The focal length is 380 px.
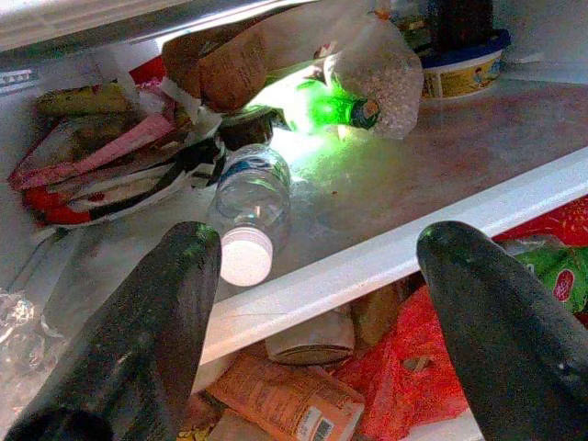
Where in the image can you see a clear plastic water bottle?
[250,205]

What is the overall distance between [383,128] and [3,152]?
1.179ft

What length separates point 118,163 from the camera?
0.354 meters

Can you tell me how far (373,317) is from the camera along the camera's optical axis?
0.332 metres

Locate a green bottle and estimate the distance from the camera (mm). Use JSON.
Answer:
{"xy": [330, 109], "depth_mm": 407}

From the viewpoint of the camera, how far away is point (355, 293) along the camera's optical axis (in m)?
0.200

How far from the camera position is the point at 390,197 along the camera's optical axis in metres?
0.278

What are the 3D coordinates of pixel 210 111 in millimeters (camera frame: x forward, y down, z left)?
(369, -106, 86)

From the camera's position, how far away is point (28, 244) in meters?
0.330

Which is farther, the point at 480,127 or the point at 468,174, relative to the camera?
the point at 480,127

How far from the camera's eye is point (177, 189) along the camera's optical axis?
1.217ft

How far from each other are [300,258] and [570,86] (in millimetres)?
330

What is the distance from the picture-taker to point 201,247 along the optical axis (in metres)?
0.087

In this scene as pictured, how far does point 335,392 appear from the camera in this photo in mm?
312

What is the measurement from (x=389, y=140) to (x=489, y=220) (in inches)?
6.78

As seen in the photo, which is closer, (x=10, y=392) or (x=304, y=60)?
(x=10, y=392)

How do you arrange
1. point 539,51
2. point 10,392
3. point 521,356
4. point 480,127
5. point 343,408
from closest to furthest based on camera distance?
point 521,356 < point 10,392 < point 343,408 < point 480,127 < point 539,51

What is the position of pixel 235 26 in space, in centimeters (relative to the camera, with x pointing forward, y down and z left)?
(36.2, -18.7, 6.0)

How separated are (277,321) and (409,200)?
133 mm
